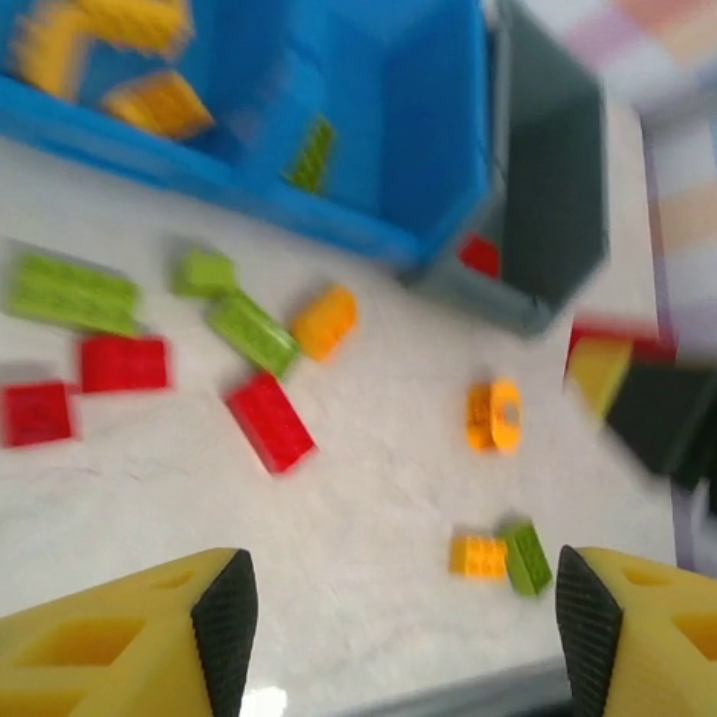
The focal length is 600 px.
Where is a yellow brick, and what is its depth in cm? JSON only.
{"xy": [329, 318], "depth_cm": 41.6}
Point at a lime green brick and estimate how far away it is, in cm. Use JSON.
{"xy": [51, 289], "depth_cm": 31.5}
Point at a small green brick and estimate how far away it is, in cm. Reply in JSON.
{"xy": [237, 320], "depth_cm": 39.4}
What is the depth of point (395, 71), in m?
0.523
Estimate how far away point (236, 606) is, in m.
0.084
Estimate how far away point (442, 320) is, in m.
0.535
